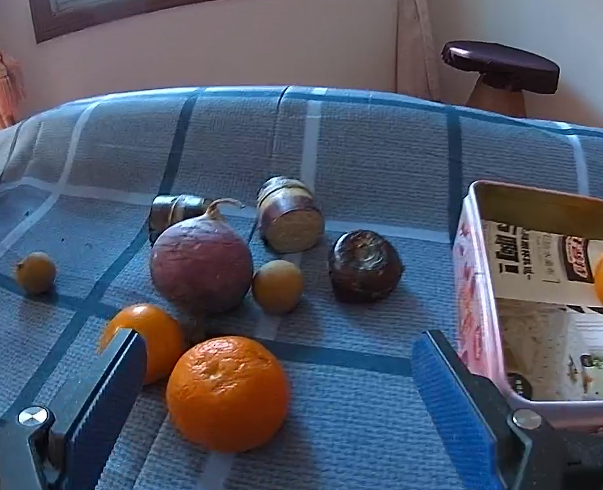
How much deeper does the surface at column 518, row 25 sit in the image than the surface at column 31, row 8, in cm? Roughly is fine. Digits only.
106
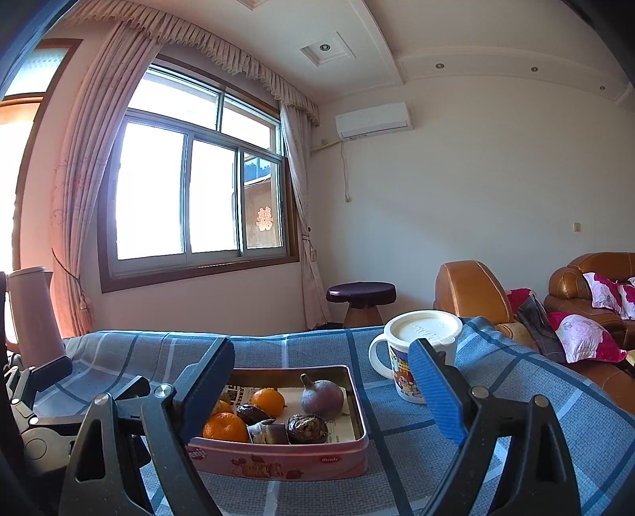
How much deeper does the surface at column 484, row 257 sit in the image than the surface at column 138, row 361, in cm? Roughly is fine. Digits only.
160
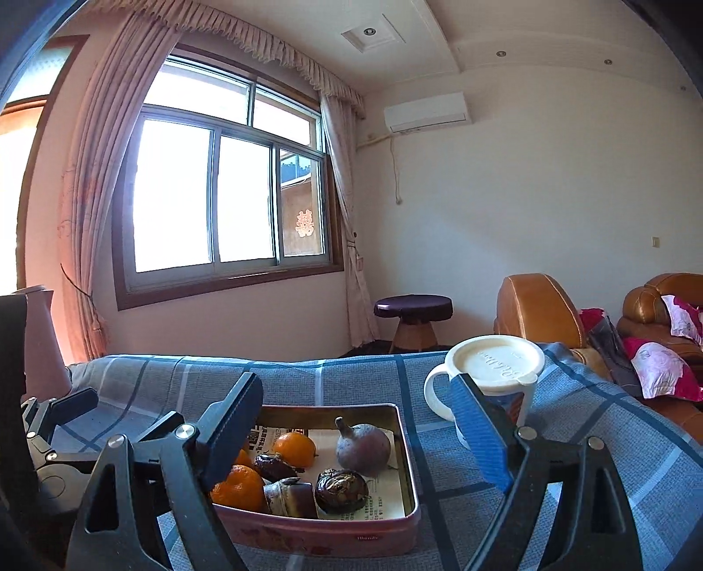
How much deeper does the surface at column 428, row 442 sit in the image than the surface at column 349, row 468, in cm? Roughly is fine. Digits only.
6
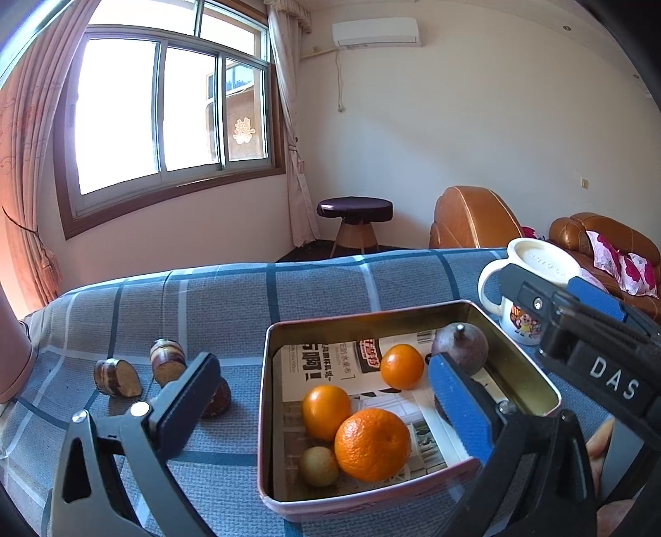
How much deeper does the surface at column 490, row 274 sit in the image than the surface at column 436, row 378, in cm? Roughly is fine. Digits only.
13
